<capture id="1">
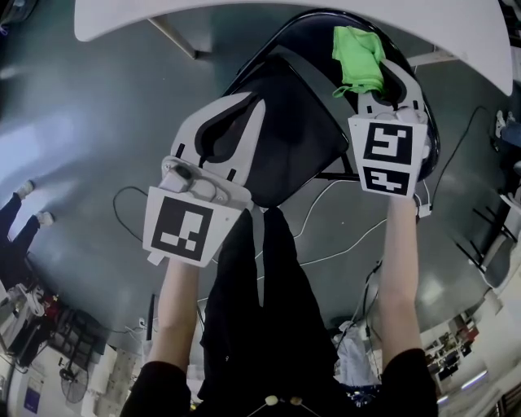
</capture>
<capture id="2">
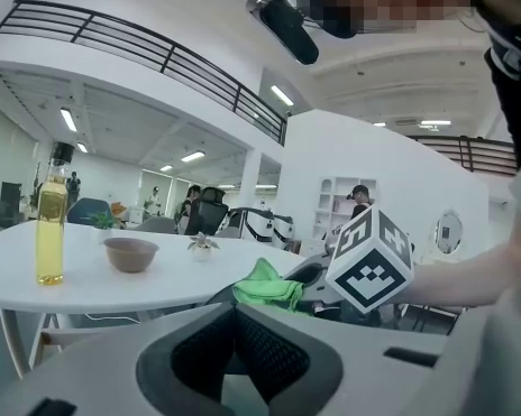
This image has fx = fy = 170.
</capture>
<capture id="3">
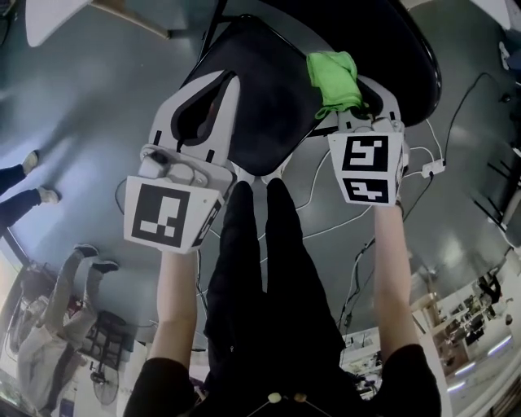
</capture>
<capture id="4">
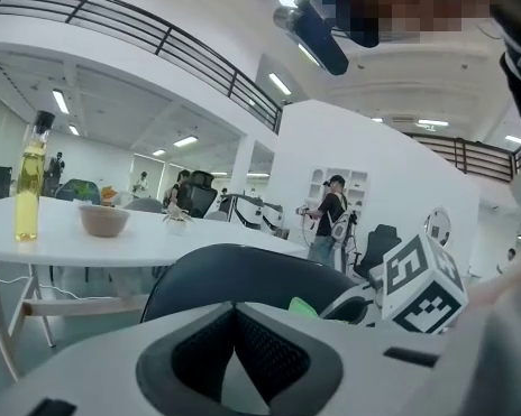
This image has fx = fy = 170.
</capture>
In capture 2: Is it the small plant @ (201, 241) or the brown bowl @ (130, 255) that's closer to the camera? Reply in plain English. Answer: The brown bowl is the nearer one.
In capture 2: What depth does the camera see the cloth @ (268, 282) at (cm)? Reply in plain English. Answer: That's 24.4 cm.
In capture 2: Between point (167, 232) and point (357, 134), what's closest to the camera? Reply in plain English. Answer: It looks like point (167, 232) is nearer.
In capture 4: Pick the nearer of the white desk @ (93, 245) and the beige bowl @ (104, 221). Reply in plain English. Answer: The nearer one is the white desk.
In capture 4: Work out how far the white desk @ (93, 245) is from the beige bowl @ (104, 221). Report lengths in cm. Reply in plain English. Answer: I'd say 5.5 cm.
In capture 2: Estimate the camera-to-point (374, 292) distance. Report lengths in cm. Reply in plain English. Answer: Approximately 14.4 cm.
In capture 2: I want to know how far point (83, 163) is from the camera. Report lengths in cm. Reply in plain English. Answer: I'd say 340.3 cm.
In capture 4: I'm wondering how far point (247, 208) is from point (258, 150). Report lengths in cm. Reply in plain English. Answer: Approximately 213.4 cm.
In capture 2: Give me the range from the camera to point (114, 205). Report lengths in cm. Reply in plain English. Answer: Approximately 428.1 cm.
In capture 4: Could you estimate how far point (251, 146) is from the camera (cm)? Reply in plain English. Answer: Roughly 327.2 cm.
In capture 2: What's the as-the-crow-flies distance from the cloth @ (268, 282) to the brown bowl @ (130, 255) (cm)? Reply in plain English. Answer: Close to 24.4 cm.
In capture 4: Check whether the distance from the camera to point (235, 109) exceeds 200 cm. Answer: yes
